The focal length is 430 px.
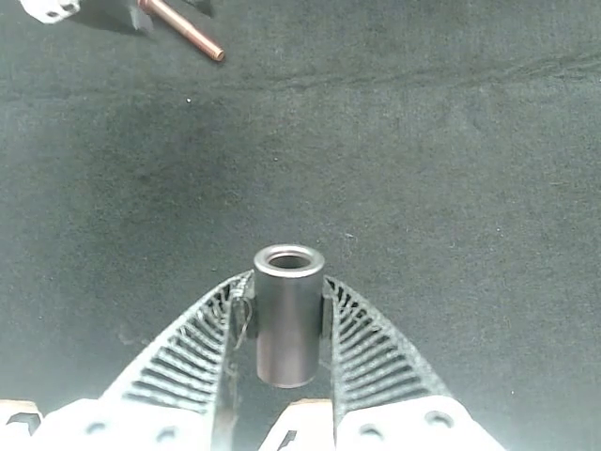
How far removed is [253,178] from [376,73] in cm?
11.4

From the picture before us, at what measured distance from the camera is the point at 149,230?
294 millimetres

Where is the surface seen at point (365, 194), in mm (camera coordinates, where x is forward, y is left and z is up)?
(283, -45, 16)

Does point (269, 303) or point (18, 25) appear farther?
point (18, 25)

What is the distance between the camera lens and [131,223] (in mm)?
297

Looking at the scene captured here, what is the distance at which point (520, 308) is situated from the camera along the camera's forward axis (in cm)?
25.8

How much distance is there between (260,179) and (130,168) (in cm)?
9.6

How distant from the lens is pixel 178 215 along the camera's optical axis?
294mm

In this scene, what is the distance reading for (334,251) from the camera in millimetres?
277

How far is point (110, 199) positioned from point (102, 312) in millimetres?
78

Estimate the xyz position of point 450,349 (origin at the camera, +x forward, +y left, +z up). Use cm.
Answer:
(25.8, -9.2, -7.9)

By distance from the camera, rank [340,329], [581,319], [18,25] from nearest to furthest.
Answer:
1. [340,329]
2. [581,319]
3. [18,25]

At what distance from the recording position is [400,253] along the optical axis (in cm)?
27.3

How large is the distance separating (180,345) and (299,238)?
0.616 ft

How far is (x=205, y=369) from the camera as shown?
0.091m

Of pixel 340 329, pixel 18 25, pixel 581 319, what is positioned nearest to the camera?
pixel 340 329

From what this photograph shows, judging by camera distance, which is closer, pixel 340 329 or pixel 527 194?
pixel 340 329

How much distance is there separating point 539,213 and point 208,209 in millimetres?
214

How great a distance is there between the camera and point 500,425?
0.246 metres

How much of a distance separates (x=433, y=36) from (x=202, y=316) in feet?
0.898

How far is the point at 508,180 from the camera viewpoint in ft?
0.902

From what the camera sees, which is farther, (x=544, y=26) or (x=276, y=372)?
(x=544, y=26)

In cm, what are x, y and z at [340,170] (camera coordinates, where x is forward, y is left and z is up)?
(28.8, -2.9, 3.2)
